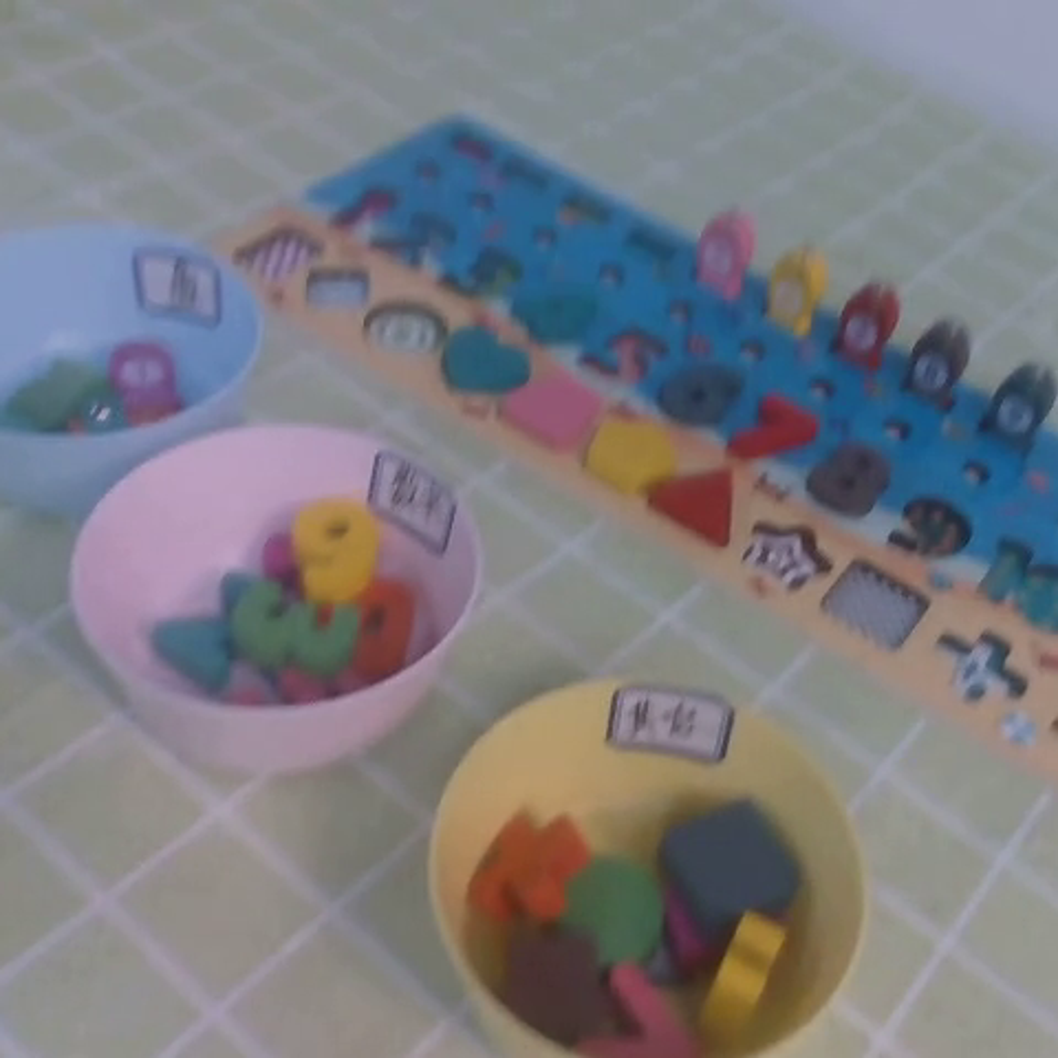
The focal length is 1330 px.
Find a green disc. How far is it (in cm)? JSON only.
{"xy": [613, 893], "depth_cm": 39.7}
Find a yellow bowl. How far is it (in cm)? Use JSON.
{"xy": [589, 750], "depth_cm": 42.4}
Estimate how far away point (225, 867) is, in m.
0.398
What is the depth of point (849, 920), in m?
0.374
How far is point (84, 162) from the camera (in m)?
0.641
